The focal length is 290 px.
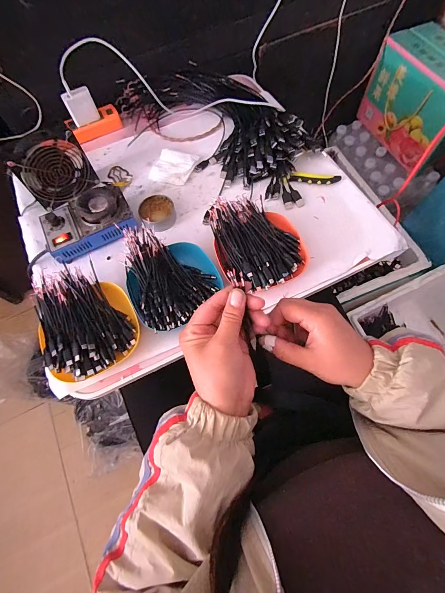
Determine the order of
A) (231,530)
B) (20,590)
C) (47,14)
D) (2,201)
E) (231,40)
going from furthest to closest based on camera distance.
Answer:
(20,590) > (2,201) > (231,40) > (47,14) > (231,530)

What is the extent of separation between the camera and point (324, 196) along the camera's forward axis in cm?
54.2

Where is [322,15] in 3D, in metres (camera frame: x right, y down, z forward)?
(0.235, -0.663, 0.693)

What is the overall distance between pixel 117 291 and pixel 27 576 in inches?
40.96

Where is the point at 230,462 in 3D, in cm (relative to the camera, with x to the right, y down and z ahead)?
(0.6, 14.3, 25.3)

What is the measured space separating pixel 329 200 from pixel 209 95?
36.9 cm

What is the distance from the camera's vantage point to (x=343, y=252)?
1.616ft

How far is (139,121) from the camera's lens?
0.658 metres

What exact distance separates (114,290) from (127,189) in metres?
0.233

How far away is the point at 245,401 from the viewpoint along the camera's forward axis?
287mm

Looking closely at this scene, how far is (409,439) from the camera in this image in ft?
0.899

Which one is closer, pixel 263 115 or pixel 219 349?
pixel 219 349

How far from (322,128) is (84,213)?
0.847 m

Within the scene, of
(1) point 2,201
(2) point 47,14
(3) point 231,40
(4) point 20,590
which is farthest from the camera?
(4) point 20,590

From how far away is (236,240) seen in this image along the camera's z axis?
1.524ft

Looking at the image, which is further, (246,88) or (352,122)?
(352,122)

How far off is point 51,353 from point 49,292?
9.8 cm

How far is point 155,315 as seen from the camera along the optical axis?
420 mm

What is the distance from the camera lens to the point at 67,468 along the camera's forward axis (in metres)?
0.844

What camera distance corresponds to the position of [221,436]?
26.3 centimetres

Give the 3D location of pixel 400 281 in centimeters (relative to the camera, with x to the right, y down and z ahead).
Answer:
(47.3, -3.9, 78.0)

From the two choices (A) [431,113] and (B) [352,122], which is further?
(B) [352,122]

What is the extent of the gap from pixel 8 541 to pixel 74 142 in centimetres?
117.9
